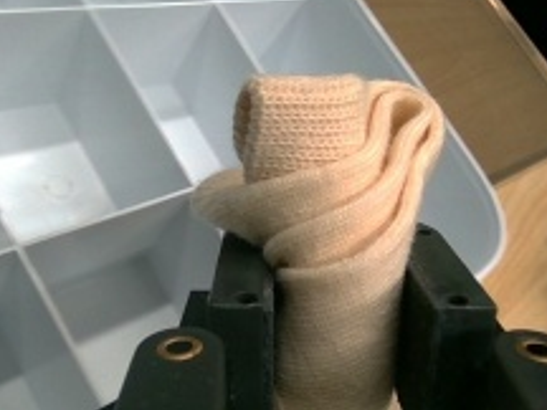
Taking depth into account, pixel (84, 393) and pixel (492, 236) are 17.1 cm apart.
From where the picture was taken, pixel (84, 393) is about 14.6 cm away.
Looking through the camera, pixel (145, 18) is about 22.5 cm away.
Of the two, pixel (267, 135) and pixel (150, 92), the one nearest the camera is pixel (267, 135).
